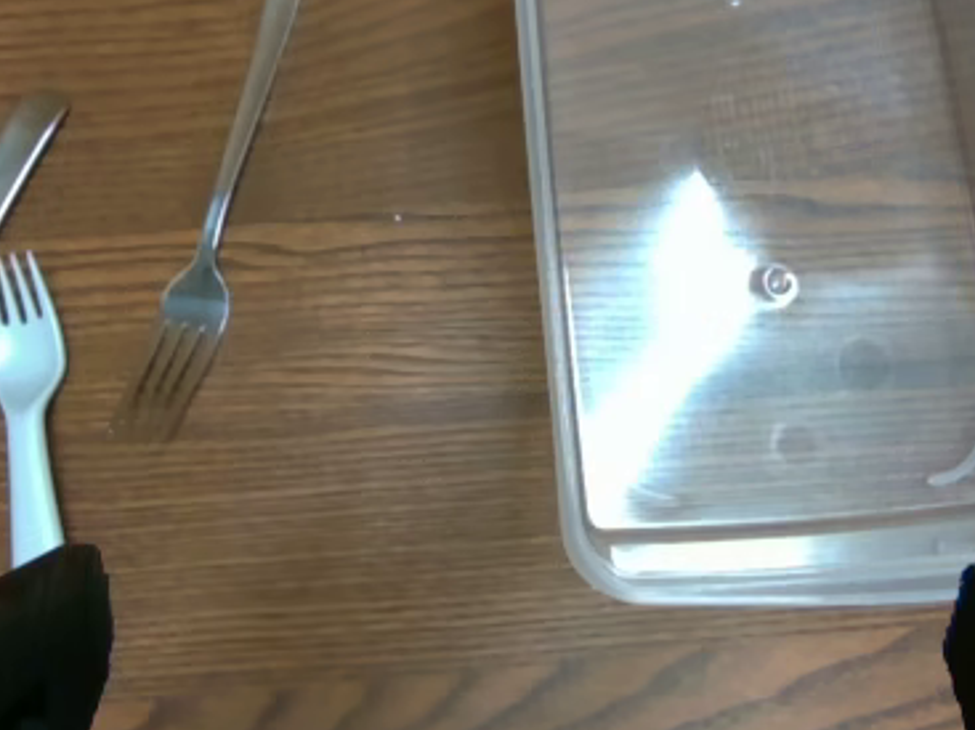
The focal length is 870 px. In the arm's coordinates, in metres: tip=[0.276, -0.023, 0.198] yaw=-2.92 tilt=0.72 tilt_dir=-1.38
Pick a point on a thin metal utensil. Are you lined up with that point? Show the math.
Thin metal utensil: pixel (174, 365)
Spot straight below the gripper: (509, 540)
Error right in the image ~ -0.120 m
Error up in the image ~ 0.058 m
Image right, in the arm's axes = (cos(yaw), sin(yaw)) = (cos(-2.92), sin(-2.92)) = (-0.976, -0.220)
Image up, in the arm's axes = (-sin(yaw), cos(yaw)) = (0.220, -0.976)
Move = error right * image right + error up * image up = -0.120 * (-0.976, -0.220) + 0.058 * (0.220, -0.976) = (0.130, -0.030) m
Goal = tip + move = (0.276, -0.023) + (0.130, -0.030) = (0.406, -0.053) m
Length of the move = sqrt(0.130**2 + (-0.030)**2) = 0.133 m
Lined up (within 0.02 m)? 0.133 >= 0.02, so no
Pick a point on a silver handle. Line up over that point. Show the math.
Silver handle: pixel (38, 112)
Spot straight below the gripper: (509, 540)
Error right in the image ~ -0.183 m
Error up in the image ~ 0.154 m
Image right, in the arm's axes = (cos(yaw), sin(yaw)) = (cos(-2.92), sin(-2.92)) = (-0.976, -0.220)
Image up, in the arm's axes = (-sin(yaw), cos(yaw)) = (0.220, -0.976)
Move = error right * image right + error up * image up = -0.183 * (-0.976, -0.220) + 0.154 * (0.220, -0.976) = (0.212, -0.110) m
Goal = tip + move = (0.276, -0.023) + (0.212, -0.110) = (0.488, -0.133) m
Length of the move = sqrt(0.212**2 + (-0.110)**2) = 0.239 m
Lined up before moving (within 0.02 m)? 0.239 >= 0.02, so no
